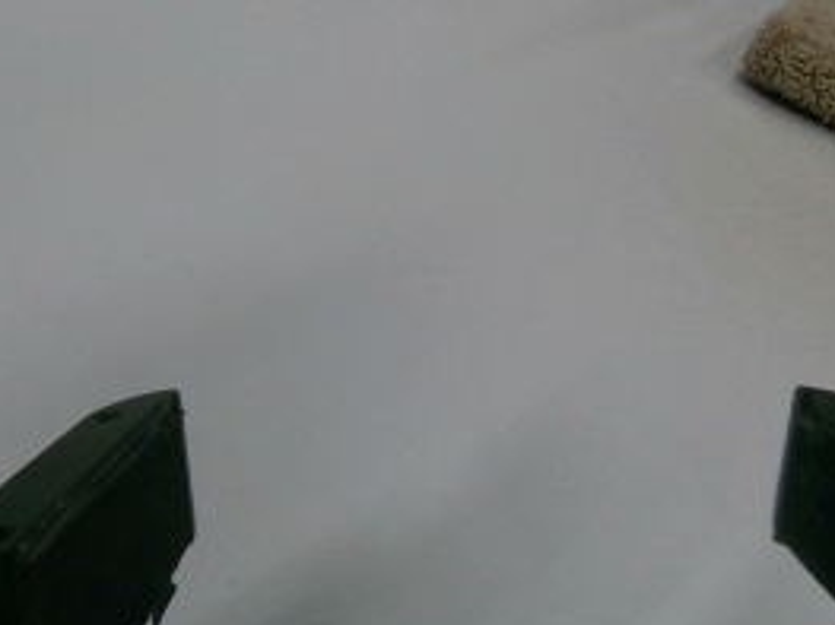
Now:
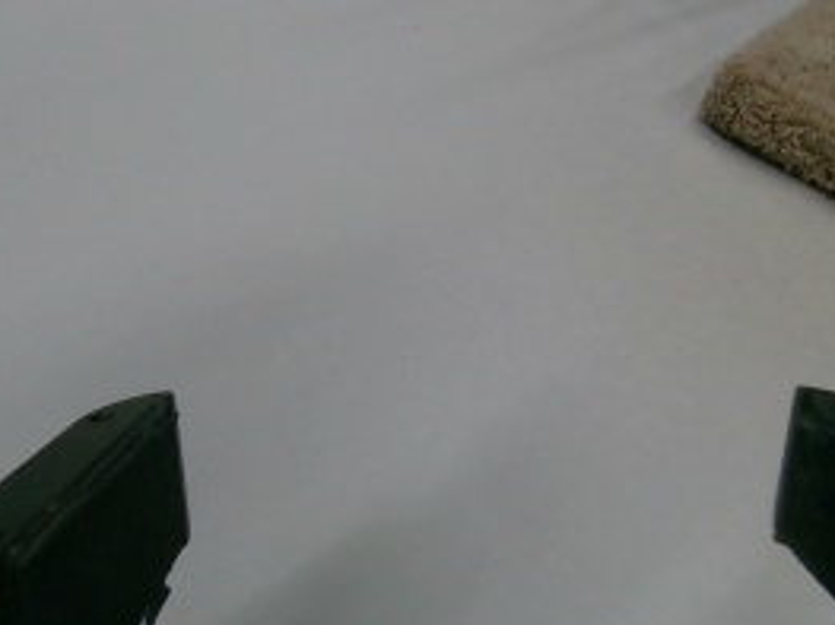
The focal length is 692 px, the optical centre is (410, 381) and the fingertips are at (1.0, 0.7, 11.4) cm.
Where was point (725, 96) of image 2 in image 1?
[767, 51]
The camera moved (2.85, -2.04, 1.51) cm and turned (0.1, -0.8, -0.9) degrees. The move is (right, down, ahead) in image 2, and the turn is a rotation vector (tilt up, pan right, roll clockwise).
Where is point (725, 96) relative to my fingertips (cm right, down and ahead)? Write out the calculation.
In image 1: (767, 51)
Lens distortion: small
With the camera's turn undone = (767, 51) rotated by (-0.1, 0.8, 0.9) degrees = (784, 56)
Parallax in x = 784 - 725 = 59 px
Pixels from centre = 784 - 410 = 374 px
Depth = (focal length * move right - pixels from centre * move ahead) / parallax = (692 * 2.85 - 374 * 1.51) / 59 = (1972.2 - 564.74) / 59 = 1407.46 / 59 = 23.9 cm
Right of the camera: about 11.0 cm
Down from the camera: about -10.0 cm
Offset = (right, down, depth) - fingertips = (11.0, -10.0, 23.9) - (1.0, 0.7, 11.4) = (10.0, -10.7, 12.5) cm
Would closing now pinch that exact spot? no
